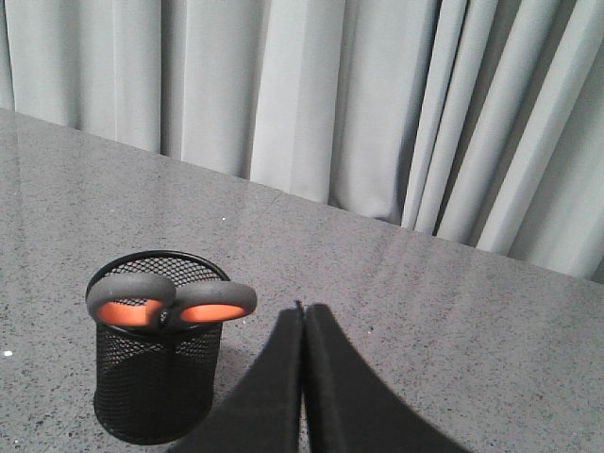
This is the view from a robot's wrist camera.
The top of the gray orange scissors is 14.2 centimetres above the table.
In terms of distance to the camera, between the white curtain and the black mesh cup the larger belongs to the white curtain.
